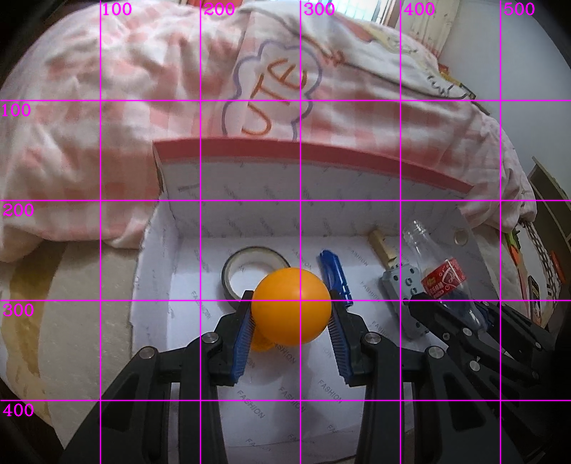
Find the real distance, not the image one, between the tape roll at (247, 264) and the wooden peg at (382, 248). About 4.9 in
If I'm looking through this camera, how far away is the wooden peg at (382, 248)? About 7.6 in
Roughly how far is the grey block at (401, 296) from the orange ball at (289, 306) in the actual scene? About 4.6 in
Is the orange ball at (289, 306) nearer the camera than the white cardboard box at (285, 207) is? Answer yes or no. Yes
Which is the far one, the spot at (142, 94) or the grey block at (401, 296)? The grey block at (401, 296)
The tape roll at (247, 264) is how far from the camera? About 6.4 in
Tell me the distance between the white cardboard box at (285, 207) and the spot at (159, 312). About 4.5 in
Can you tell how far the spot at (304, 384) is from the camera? About 4.8 in
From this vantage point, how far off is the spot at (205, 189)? About 5.2 in
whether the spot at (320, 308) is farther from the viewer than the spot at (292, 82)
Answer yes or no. No
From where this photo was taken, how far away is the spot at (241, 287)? About 6.0 in
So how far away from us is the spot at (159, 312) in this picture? About 4.5 in
